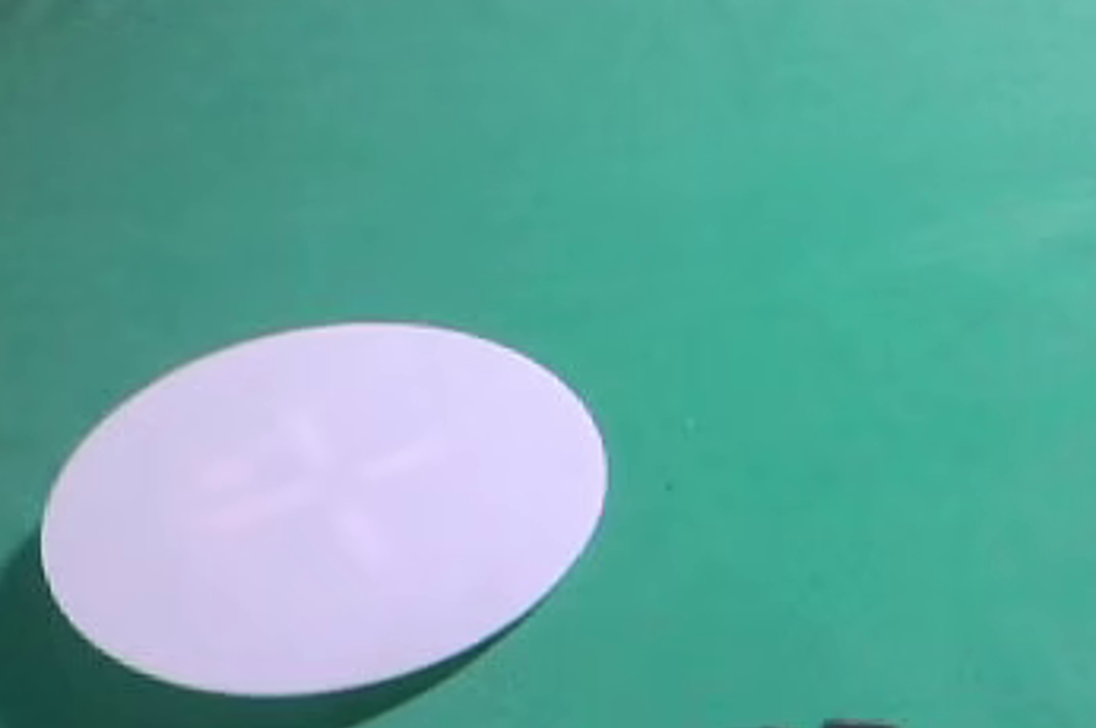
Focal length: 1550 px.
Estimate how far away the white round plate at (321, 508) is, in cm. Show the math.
True size ≈ 11.9 cm
Opposite edges: (42, 557), (604, 463)
Apparent size = √((604 - 42)² + (557 - 463)²) = 570 px
Depth = focal length × true size / apparent size = 1550 × 11.9 / 570 = 32.4 cm
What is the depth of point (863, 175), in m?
0.437
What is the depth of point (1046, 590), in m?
0.308
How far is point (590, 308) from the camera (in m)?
0.403
